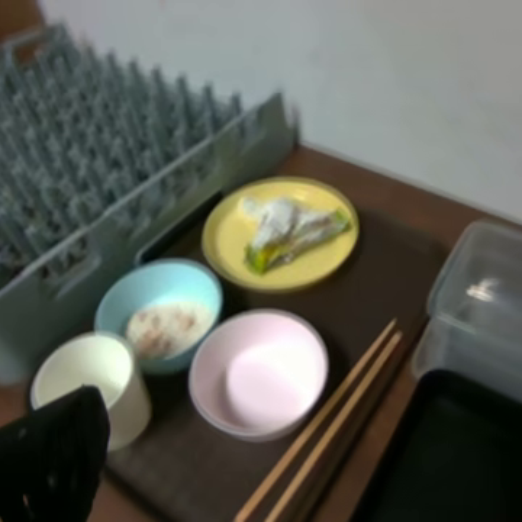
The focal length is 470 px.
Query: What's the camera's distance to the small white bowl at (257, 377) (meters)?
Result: about 0.454 m
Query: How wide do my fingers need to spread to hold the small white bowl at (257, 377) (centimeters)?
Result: about 11.7 cm
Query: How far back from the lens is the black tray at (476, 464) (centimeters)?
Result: about 40.2 cm
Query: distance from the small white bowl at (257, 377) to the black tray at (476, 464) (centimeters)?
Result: about 21.2 cm
